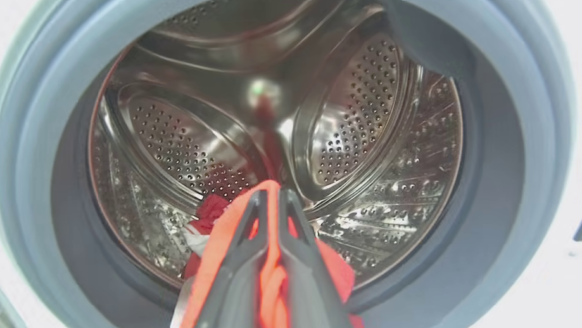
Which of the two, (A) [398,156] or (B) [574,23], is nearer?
(B) [574,23]

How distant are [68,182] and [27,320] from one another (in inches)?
4.81

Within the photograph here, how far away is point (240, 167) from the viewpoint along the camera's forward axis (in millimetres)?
601

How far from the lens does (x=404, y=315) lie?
271mm

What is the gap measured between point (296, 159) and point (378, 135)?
0.537 ft

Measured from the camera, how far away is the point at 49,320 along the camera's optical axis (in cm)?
21.9

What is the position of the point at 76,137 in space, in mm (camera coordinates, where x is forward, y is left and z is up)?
(191, 135, 16)

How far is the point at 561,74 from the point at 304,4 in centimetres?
38.5

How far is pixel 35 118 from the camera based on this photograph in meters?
0.154

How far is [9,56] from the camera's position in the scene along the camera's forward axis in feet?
0.468

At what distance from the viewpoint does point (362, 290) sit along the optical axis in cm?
32.9

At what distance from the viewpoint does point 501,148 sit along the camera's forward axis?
0.202 m

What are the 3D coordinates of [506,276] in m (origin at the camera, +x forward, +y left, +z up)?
(0.231, -0.160, -0.083)

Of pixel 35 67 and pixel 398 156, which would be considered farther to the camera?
pixel 398 156

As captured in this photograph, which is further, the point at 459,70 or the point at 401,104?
the point at 401,104

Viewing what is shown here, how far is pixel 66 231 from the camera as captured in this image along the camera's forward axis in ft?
0.644

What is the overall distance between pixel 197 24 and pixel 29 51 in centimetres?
36.5
